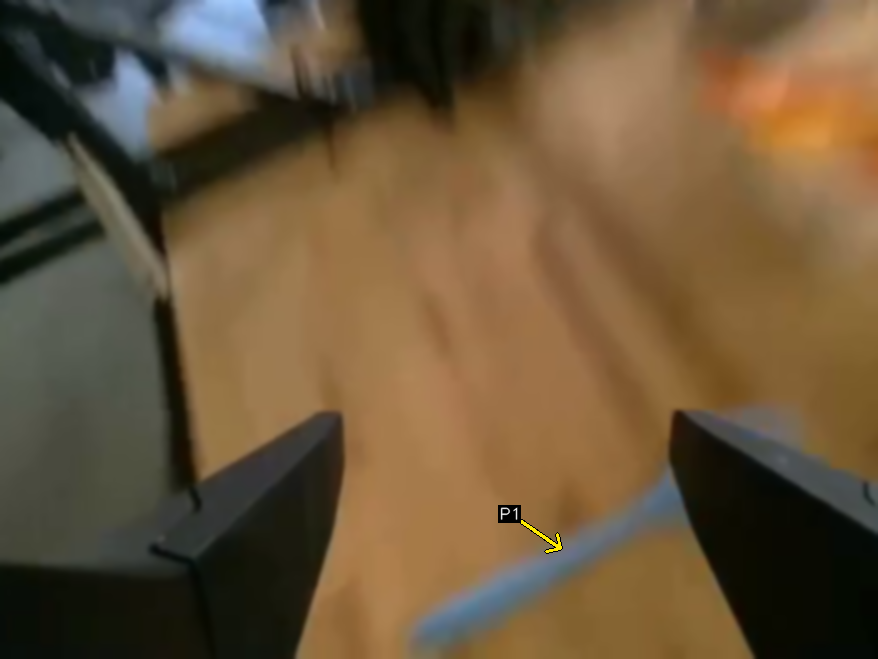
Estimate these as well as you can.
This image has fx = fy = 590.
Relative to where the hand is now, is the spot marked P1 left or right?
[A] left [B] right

B

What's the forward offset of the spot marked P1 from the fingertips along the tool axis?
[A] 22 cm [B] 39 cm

A

